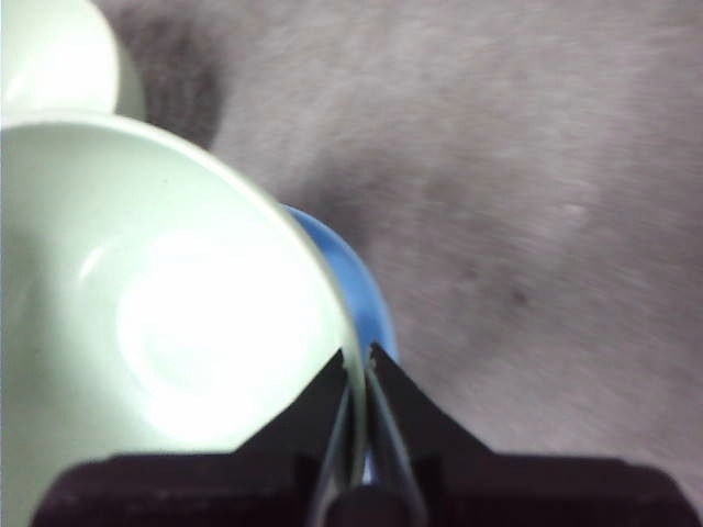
From this vantage point, how far off is the point at (566, 272)? -> 22.3 centimetres
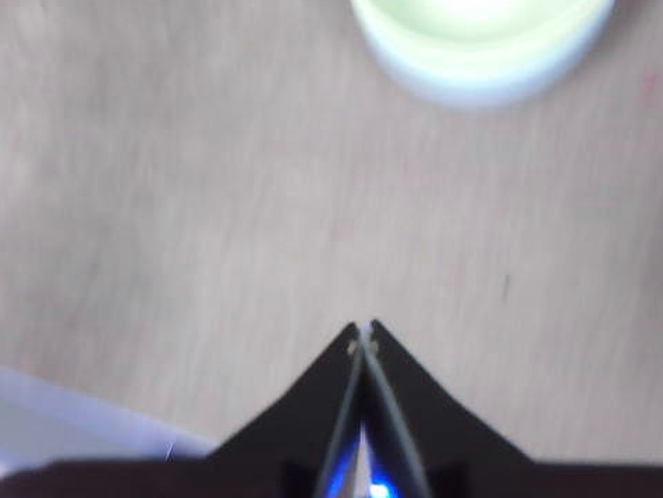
From this vantage point, how far off is the point at (543, 49)? -> 28.0 centimetres
